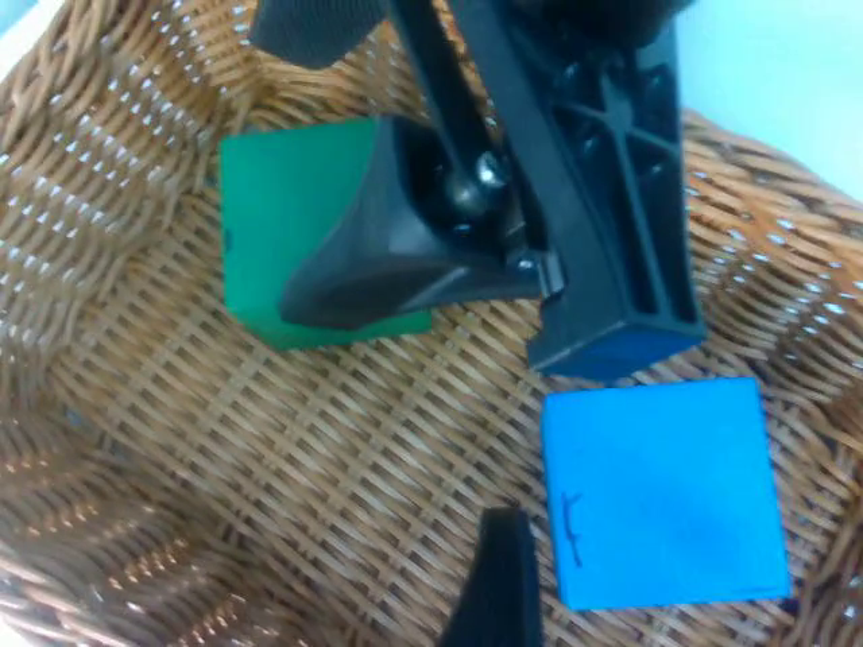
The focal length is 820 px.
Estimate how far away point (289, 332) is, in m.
0.235
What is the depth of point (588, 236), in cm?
11.8
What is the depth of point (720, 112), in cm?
28.0
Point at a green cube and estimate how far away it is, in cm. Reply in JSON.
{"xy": [290, 223], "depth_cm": 21.7}
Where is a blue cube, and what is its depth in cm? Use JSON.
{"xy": [662, 491], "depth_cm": 18.9}
